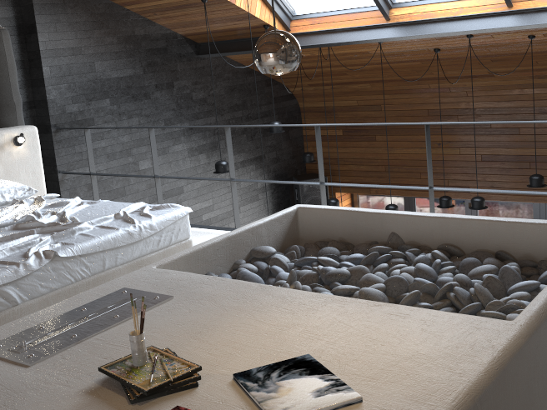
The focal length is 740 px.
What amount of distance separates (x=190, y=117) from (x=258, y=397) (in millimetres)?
7497

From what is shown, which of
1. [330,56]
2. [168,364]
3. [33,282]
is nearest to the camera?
[168,364]

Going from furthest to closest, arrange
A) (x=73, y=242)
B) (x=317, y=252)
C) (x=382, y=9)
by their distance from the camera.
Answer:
(x=382, y=9) → (x=317, y=252) → (x=73, y=242)

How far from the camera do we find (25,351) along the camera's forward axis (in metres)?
2.65

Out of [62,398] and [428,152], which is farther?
[428,152]

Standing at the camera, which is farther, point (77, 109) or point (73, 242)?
point (77, 109)

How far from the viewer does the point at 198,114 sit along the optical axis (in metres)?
9.49

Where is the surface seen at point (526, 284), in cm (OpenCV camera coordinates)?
(110, 35, 326)

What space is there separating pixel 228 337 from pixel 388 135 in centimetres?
830

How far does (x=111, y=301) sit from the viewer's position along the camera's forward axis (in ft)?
10.2

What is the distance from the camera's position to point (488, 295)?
3185mm

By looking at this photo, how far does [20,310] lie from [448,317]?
6.91ft

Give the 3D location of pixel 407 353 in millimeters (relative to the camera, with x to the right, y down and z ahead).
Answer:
(420, 466, 2356)

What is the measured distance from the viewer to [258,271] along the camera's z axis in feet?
13.1

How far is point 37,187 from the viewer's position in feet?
19.7

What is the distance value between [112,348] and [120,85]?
6182 millimetres

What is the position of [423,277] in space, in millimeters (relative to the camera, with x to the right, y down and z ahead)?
(712, 342, 3554)

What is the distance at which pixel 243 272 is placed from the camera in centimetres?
381

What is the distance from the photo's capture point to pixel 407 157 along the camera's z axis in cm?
1050

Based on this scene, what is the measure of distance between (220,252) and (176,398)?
1.78m

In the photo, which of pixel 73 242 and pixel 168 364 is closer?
pixel 168 364

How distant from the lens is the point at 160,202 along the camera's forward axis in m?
7.09

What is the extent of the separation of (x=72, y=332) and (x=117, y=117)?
19.3 feet
